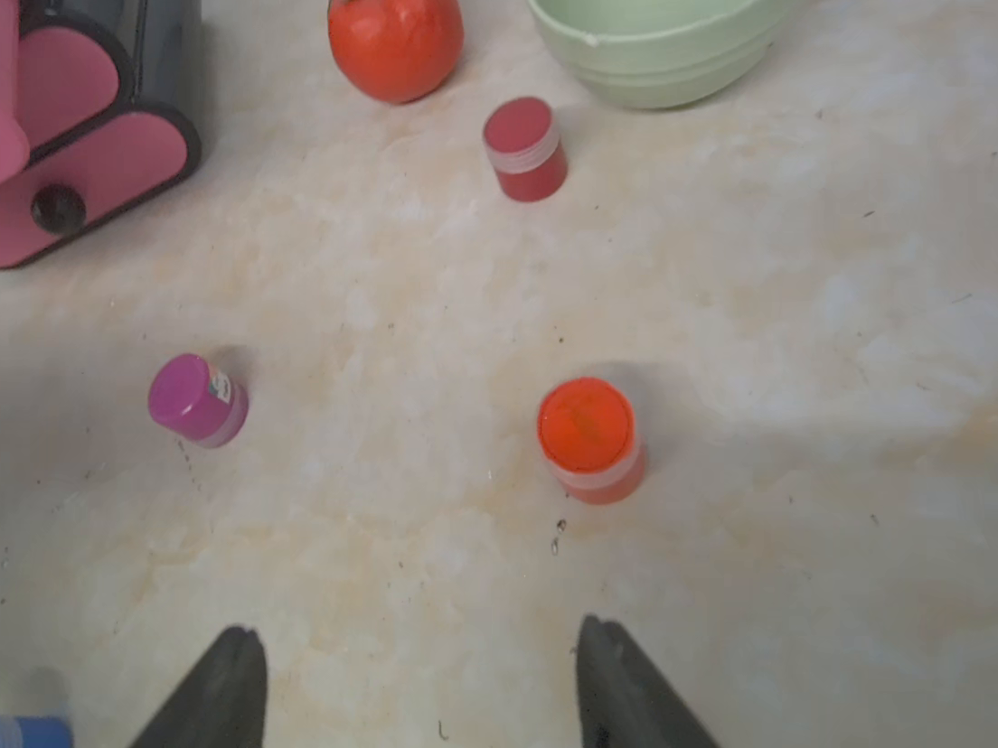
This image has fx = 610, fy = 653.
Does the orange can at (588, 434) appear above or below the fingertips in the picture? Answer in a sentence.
In the picture, the orange can at (588, 434) is above the fingertips.
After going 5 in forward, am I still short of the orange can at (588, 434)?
No
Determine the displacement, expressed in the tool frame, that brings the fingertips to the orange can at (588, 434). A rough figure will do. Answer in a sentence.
The TCP reaches the orange can at (588, 434) after a tool-frame translation of 0.05 m right, 0.04 m down and 0.09 m forward.
